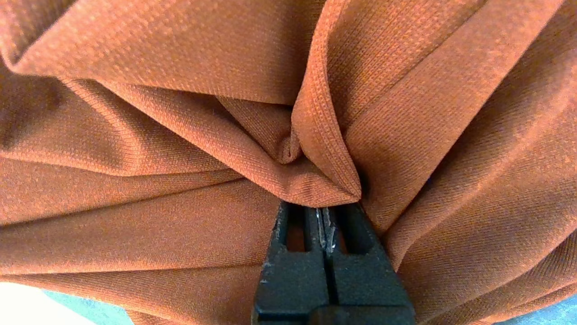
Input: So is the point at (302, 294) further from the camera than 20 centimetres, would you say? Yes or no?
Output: no
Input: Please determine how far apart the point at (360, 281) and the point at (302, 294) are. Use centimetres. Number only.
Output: 1.6
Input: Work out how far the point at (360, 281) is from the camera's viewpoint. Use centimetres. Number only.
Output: 7.3
